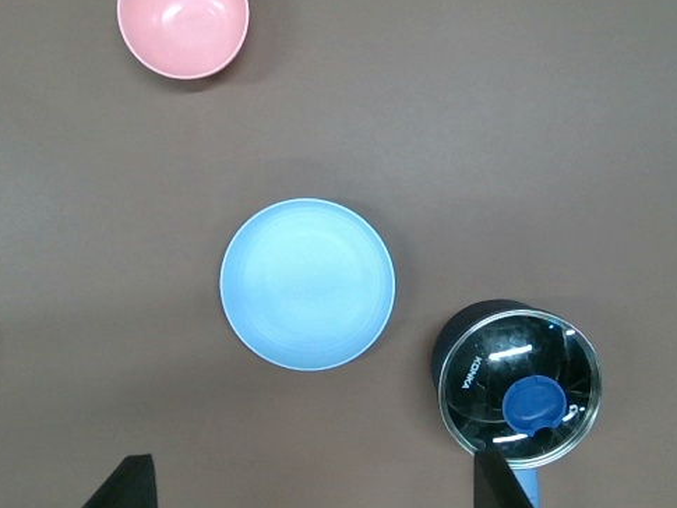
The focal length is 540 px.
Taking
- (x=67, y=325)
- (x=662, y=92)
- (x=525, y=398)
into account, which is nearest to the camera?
(x=525, y=398)

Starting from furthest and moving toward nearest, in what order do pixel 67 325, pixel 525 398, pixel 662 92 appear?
pixel 67 325, pixel 662 92, pixel 525 398

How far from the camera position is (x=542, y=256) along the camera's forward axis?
63.2 centimetres

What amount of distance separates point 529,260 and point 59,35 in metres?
0.60

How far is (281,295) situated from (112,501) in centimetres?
52.1

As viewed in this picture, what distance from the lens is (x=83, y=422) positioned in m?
0.67

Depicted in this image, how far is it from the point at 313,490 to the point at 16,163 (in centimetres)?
53.1

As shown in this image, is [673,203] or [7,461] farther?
[7,461]

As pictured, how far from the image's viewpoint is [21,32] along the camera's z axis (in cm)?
62.7

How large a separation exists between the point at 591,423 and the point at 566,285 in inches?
6.29

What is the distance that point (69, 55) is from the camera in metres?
0.63

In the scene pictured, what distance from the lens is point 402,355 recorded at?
2.129 ft

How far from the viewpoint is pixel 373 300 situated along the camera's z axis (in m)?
0.64

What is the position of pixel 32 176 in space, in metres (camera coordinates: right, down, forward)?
(-0.359, -0.091, 0.641)

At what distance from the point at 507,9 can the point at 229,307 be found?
46.4 centimetres

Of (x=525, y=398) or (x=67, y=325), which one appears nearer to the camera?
(x=525, y=398)

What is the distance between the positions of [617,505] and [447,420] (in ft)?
0.93

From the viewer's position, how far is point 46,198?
643 mm

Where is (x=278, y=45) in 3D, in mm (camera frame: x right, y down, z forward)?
(-68, -237, 619)

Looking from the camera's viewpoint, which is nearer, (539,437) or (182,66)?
(539,437)

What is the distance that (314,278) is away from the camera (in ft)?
2.10

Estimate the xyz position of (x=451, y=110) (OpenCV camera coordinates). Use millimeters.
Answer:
(130, -164, 620)

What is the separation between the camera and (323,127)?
0.63m
